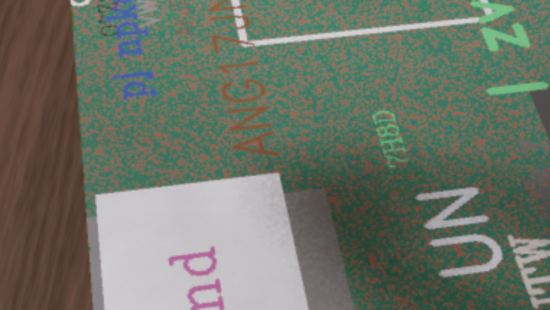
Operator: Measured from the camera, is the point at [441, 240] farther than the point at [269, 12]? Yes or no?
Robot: no
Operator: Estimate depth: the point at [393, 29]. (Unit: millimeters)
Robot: approx. 635 millimeters
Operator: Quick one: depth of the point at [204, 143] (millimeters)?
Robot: approx. 583 millimeters
